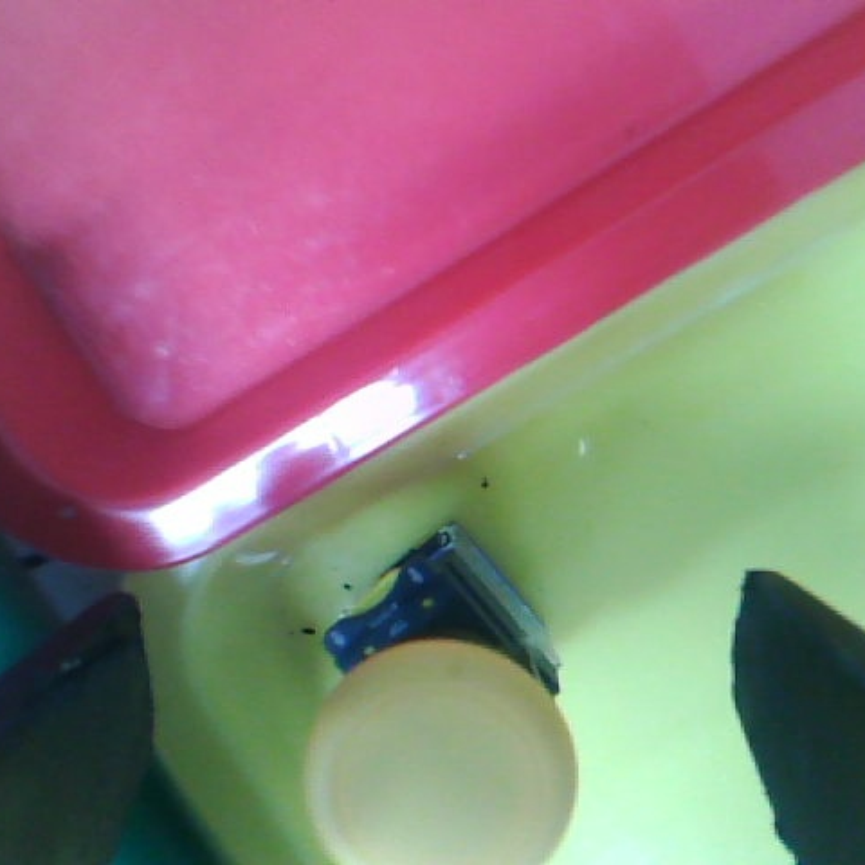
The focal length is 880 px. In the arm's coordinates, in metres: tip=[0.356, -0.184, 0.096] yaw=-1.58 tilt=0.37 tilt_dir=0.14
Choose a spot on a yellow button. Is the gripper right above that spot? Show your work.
Yellow button: at (442, 746)
Spot straight below the gripper: (449, 648)
Offset right in the picture ~ -0.002 m
Offset up in the picture ~ -0.014 m
Picture right, in the arm's axes = (cos(yaw), sin(yaw)) = (cos(-1.58), sin(-1.58)) = (-0.009, -1.000)
Picture up, in the arm's axes = (-sin(yaw), cos(yaw)) = (1.000, -0.009)
Move = offset right * picture right + offset up * picture up = -0.002 * (-0.009, -1.000) + (-0.014) * (1.000, -0.009) = (-0.014, 0.002) m
New position = tip + move = (0.356, -0.184) + (-0.014, 0.002) = (0.342, -0.182) m
Length of the move = sqrt((-0.014)**2 + 0.002**2) = 0.014 m
Lined up (within 0.02 m)? 0.014 < 0.02, so yes
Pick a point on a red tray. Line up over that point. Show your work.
Red tray: at (314, 200)
Spot straight below the gripper: (449, 648)
Offset right in the picture ~ -0.029 m
Offset up in the picture ~ 0.077 m
Picture right, in the arm's axes = (cos(yaw), sin(yaw)) = (cos(-1.58), sin(-1.58)) = (-0.009, -1.000)
Picture up, in the arm's axes = (-sin(yaw), cos(yaw)) = (1.000, -0.009)
Move = offset right * picture right + offset up * picture up = -0.029 * (-0.009, -1.000) + 0.077 * (1.000, -0.009) = (0.077, 0.028) m
New position = tip + move = (0.356, -0.184) + (0.077, 0.028) = (0.433, -0.156) m
Length of the move = sqrt(0.077**2 + 0.028**2) = 0.082 m
Lined up before moving (within 0.02 m)? 0.082 >= 0.02, so no
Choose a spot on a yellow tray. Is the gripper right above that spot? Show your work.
Yellow tray: at (799, 453)
Spot straight below the gripper: (449, 648)
Offset right in the picture ~ 0.072 m
Offset up in the picture ~ 0.021 m
Picture right, in the arm's axes = (cos(yaw), sin(yaw)) = (cos(-1.58), sin(-1.58)) = (-0.009, -1.000)
Picture up, in the arm's axes = (-sin(yaw), cos(yaw)) = (1.000, -0.009)
Move = offset right * picture right + offset up * picture up = 0.072 * (-0.009, -1.000) + 0.021 * (1.000, -0.009) = (0.020, -0.072) m
New position = tip + move = (0.356, -0.184) + (0.020, -0.072) = (0.376, -0.256) m
Length of the move = sqrt(0.020**2 + (-0.072)**2) = 0.075 m
Lined up (within 0.02 m)? 0.075 >= 0.02, so no
